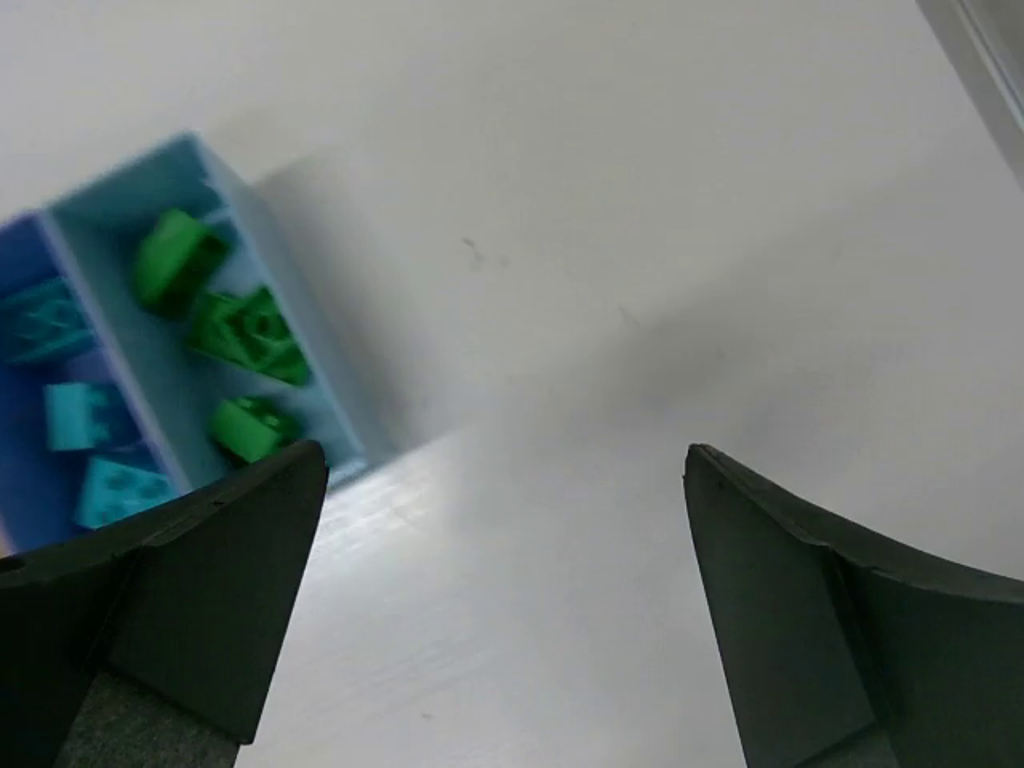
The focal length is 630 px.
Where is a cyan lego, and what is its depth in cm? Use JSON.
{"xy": [87, 415], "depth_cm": 29.5}
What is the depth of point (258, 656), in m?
0.115
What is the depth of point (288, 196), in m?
0.337
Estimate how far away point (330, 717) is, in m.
0.315
